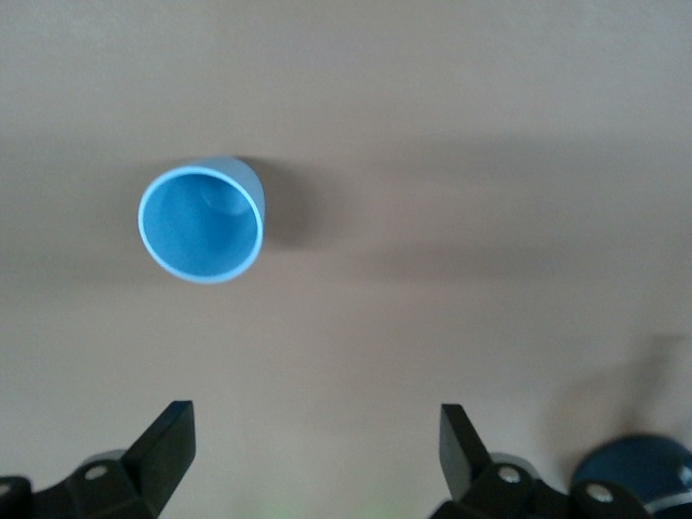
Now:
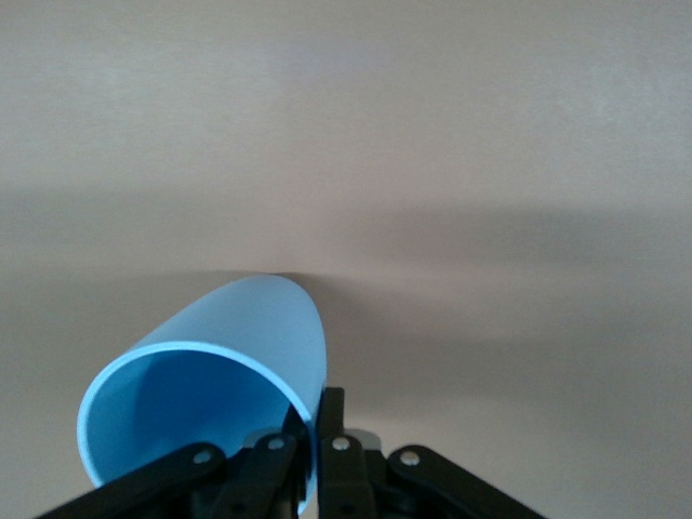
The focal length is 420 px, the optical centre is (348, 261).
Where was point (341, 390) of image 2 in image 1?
on the gripper
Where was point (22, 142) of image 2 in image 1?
[36, 83]
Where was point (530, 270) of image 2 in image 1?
[384, 159]
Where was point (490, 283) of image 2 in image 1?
[359, 168]
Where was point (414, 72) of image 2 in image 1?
[298, 29]
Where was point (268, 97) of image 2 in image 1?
[204, 48]
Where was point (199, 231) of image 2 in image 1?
[167, 142]
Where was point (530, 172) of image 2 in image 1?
[377, 94]
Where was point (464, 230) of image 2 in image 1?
[339, 134]
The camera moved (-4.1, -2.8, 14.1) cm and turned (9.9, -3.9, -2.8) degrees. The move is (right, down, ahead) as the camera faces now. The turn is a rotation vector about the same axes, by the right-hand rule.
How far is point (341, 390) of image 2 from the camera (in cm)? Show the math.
Match in image 1: it moves with the camera, so can't triangulate
Estimated depth: about 15.4 cm
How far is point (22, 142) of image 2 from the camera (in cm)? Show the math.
Match in image 1: (36, 83)
Lens distortion: small
Corrected for the turn = (36, 83) rotated by (-9.9, 3.9, 2.8) degrees = (100, 157)
Shift in x = 100 - 22 = 78 px
Pixels from centre = 100 - 348 = -248 px
Depth = (focal length * move right - pixels from centre * move ahead) / shift = (420 * (-4.1) - (-248) * 14.1) / 78 = (-1722 - (-3496.8)) / 78 = 1774.8 / 78 = 22.8 cm
